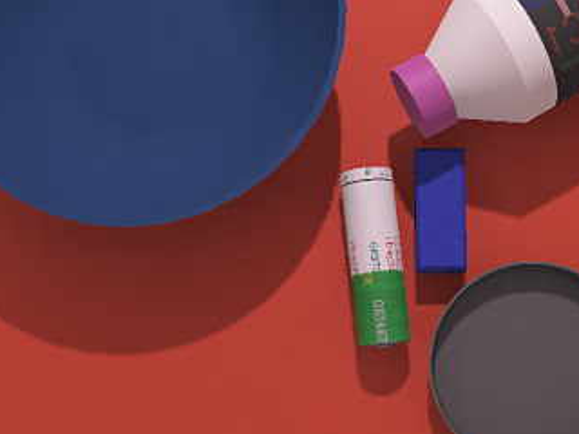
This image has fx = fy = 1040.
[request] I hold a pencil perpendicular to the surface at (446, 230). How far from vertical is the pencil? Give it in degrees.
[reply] 0
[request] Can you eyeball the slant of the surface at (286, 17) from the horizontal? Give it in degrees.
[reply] 43
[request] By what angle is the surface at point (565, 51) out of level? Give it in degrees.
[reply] 36
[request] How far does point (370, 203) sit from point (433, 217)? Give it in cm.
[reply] 2.6
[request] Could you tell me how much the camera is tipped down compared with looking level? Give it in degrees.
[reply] 79
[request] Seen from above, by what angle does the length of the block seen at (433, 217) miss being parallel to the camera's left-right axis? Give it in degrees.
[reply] 90
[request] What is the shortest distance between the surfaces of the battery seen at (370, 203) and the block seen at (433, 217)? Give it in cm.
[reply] 0.5
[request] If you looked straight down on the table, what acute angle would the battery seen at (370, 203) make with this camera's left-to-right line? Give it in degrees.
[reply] 84
